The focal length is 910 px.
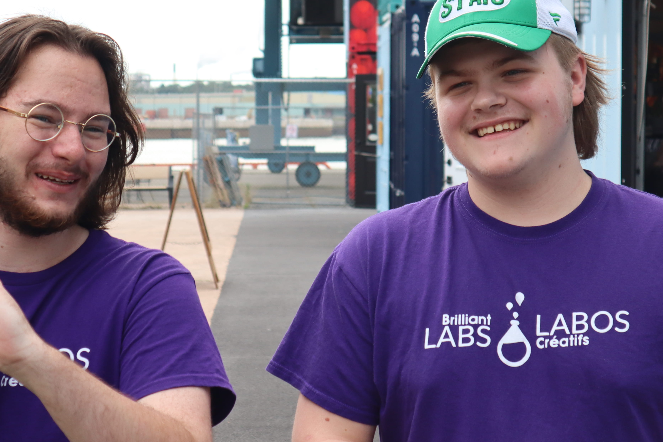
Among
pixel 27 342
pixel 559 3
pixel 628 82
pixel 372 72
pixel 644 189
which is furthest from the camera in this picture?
pixel 372 72

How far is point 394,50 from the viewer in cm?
1047

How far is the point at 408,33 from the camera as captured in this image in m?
9.62

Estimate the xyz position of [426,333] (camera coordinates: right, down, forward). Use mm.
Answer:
(185, 219, 1808)

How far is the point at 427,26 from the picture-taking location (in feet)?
6.26

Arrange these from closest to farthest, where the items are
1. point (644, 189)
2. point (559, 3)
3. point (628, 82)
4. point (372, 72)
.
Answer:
point (559, 3) < point (628, 82) < point (644, 189) < point (372, 72)

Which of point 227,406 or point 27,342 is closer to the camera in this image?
point 27,342

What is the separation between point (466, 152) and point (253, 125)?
1822cm

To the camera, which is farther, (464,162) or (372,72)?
(372,72)

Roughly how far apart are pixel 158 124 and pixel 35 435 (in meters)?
20.5

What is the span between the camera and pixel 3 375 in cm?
182

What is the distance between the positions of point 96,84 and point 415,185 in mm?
8093

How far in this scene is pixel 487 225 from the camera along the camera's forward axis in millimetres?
1886

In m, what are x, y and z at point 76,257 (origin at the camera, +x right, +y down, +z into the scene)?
(-0.55, 0.08, 1.98)

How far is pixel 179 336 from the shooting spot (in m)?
1.88

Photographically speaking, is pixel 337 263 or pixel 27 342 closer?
pixel 27 342

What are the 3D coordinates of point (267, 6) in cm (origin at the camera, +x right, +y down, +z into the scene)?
(-189, -629, 2650)

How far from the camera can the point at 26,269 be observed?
196cm

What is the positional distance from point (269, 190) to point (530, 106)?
19.3m

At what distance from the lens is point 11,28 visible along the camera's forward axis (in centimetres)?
197

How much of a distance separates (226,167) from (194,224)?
10.3 ft

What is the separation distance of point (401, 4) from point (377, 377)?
9.05m

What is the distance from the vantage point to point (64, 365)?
161 cm
